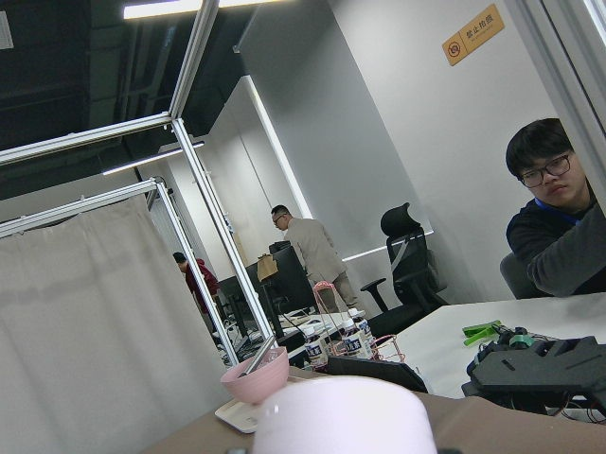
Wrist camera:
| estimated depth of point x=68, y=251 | 181.6 centimeters |
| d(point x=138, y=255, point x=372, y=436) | 194.7 centimeters |
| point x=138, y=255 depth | 191.4 centimeters |
